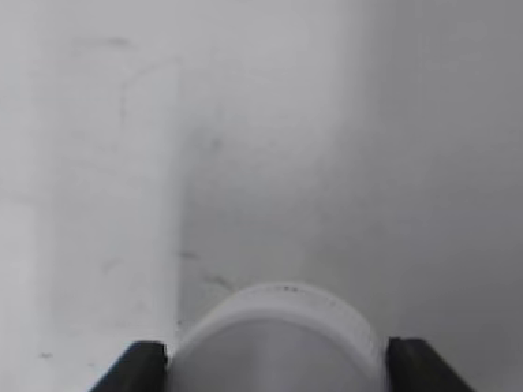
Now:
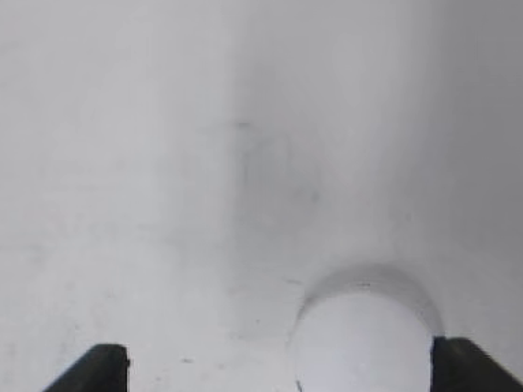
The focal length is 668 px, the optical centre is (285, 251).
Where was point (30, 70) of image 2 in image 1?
out of view
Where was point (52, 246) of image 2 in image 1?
out of view
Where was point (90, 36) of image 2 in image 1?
out of view
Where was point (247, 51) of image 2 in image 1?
out of view
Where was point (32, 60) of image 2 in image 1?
out of view
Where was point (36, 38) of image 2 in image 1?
out of view
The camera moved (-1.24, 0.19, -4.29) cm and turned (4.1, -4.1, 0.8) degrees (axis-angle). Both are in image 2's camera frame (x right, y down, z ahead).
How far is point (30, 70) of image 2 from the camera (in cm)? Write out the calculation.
Same point in image 1: out of view, so can't triangulate
Depth by eye ≈ 17.4 cm
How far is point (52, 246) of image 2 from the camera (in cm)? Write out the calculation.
Same point in image 1: out of view, so can't triangulate
Depth by eye ≈ 18.2 cm
